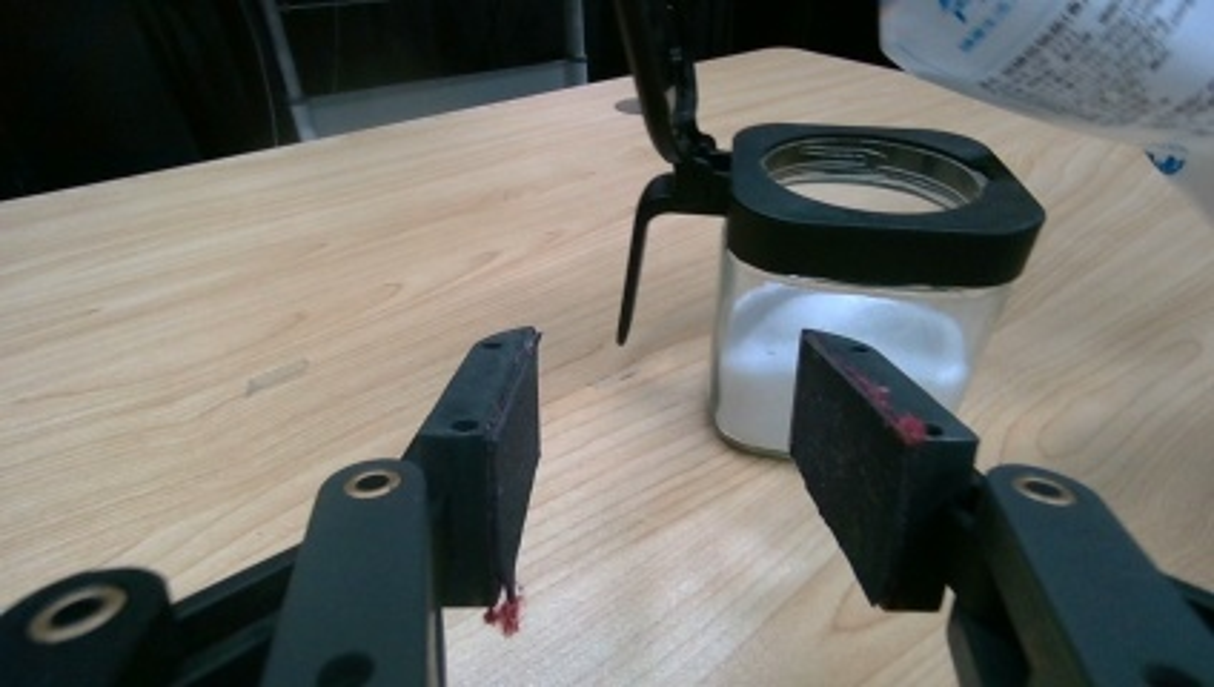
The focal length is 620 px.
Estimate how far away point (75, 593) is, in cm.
5.4
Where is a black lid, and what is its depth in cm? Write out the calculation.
Pixel: (957, 247)
Edge pixels: (735, 199), (1043, 214)
Size in the image = √((1043 − 735)² + (214 − 199)²) = 308 px
Physical size ≈ 7.0 cm
Distance = focal length × physical size ÷ size in the image = 620 × 7.0 ÷ 308 = 14.1 cm
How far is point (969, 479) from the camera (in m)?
0.070
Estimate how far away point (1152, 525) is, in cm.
16.8
